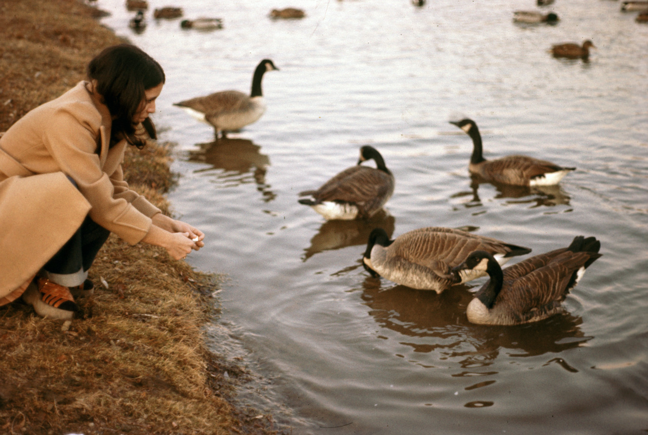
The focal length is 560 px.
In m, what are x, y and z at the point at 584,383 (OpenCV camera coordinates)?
(2.35, 1.50, 5.04)

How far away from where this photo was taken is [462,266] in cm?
656

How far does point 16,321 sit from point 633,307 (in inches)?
238

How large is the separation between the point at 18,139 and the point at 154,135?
1.03m

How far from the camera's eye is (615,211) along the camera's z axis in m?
8.57

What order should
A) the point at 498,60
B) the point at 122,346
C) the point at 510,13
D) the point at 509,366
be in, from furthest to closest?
the point at 510,13
the point at 498,60
the point at 509,366
the point at 122,346

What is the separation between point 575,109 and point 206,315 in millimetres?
10999

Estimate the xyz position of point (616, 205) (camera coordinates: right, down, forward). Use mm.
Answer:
(4593, -191, 8766)

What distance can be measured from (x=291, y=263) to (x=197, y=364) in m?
3.12

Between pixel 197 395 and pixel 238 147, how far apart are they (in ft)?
29.8

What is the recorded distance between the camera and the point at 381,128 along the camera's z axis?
12875 mm

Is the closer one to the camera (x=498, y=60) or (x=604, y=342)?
(x=604, y=342)

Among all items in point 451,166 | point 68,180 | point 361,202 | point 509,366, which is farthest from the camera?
point 451,166

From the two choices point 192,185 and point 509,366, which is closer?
point 509,366

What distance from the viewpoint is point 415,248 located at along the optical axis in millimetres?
7039

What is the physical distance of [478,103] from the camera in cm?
1435

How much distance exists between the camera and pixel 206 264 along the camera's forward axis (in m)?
7.40

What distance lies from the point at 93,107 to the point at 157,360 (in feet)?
6.50

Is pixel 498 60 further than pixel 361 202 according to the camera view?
Yes

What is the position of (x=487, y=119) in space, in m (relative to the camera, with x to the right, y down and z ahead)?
(3.88, -2.33, 13.27)

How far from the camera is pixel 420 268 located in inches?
265

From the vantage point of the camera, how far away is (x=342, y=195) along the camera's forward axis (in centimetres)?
875

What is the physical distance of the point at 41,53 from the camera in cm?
1407
